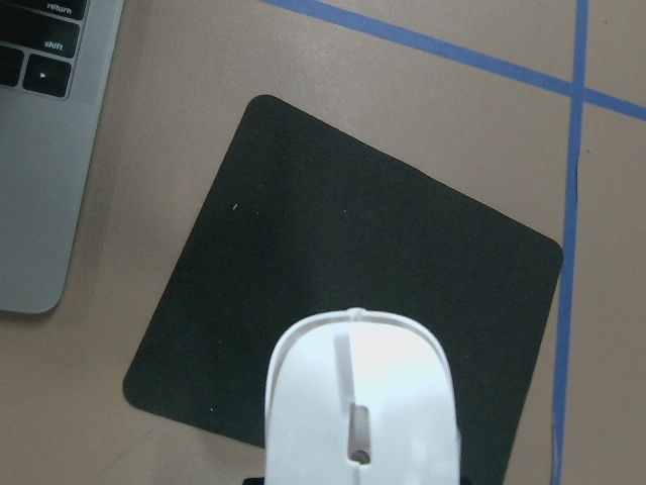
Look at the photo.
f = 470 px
The distance between the lens and the spot at pixel x=423, y=54 is 271 millimetres.
The distance from the spot at pixel x=193, y=104 to the spot at pixel x=253, y=295 is 99 millimetres.
In camera coordinates, the spot at pixel x=184, y=287 has a depth of 222 millimetres.
The segment joining the spot at pixel x=186, y=91 and the spot at pixel x=184, y=287 has a length of 96 millimetres.
The distance of the spot at pixel x=423, y=54 from the spot at pixel x=48, y=140 is about 201 millimetres.
From the viewpoint of this photo, the spot at pixel x=48, y=140 is 205 millimetres away.
The photo places the spot at pixel x=193, y=104 at a depth of 230 millimetres.
